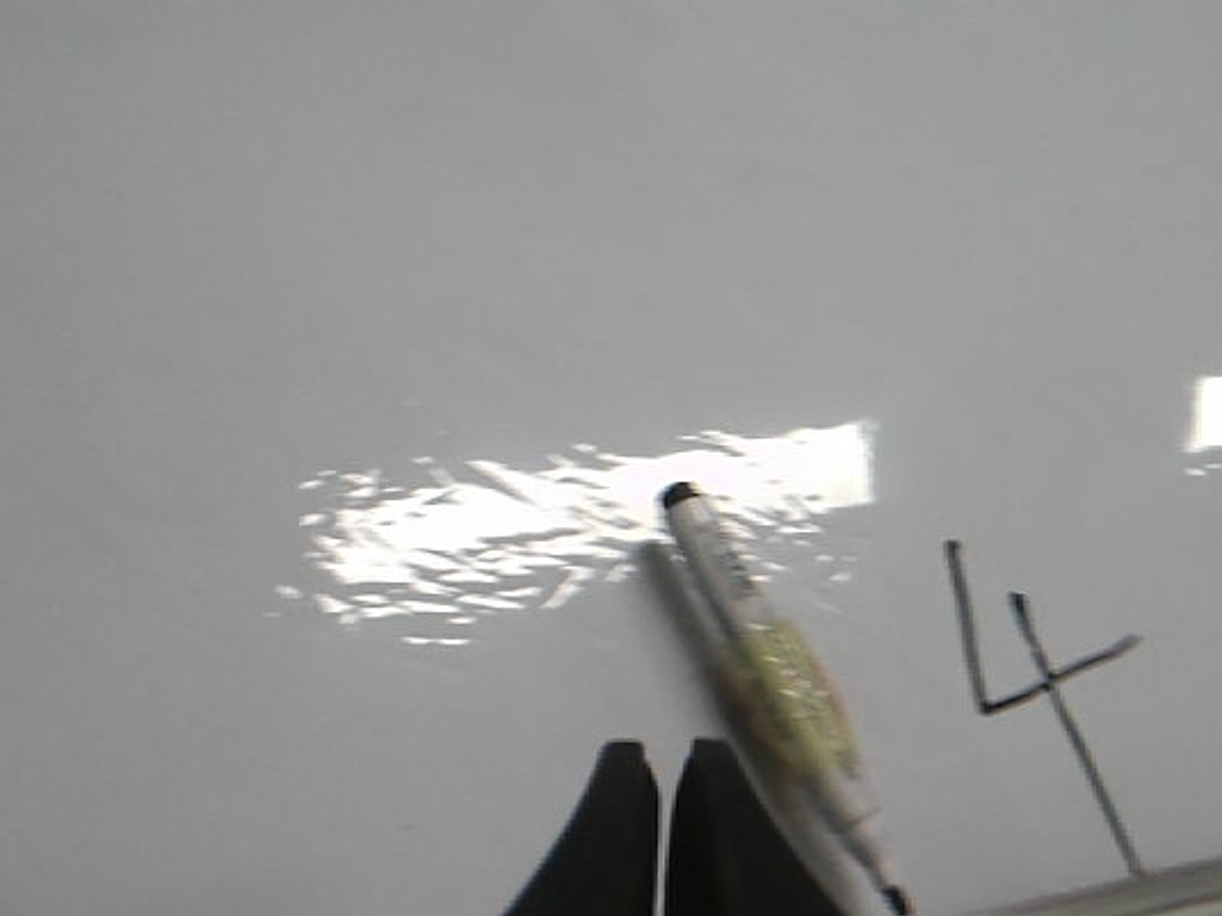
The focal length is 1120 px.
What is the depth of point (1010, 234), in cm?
44.2
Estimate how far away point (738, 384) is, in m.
0.378
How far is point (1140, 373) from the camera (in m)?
0.428
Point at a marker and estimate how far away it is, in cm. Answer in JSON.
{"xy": [780, 679], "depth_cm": 30.7}
